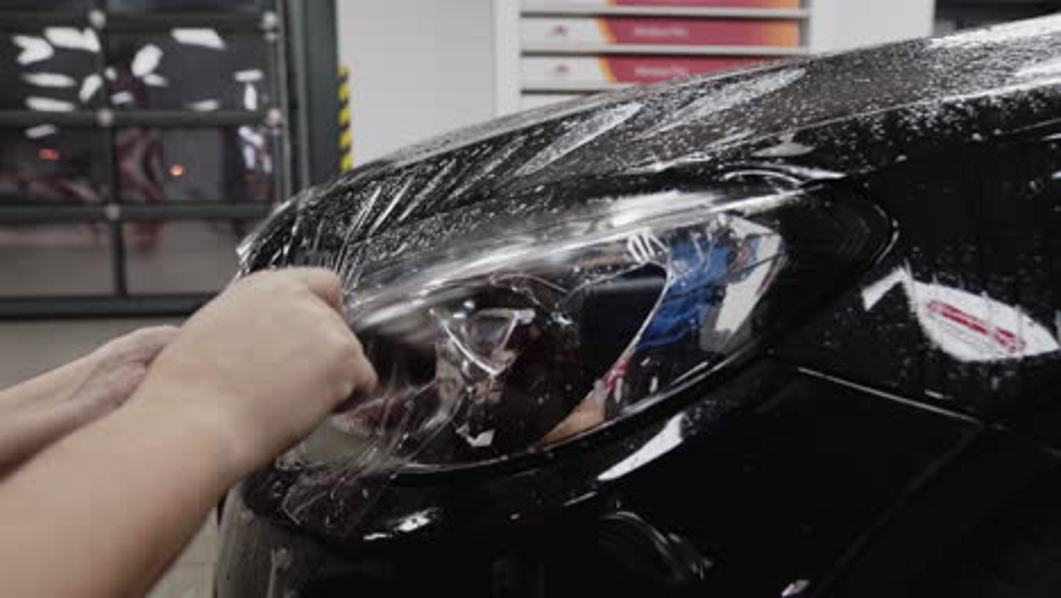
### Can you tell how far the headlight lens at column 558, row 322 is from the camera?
Approximately 1147 millimeters

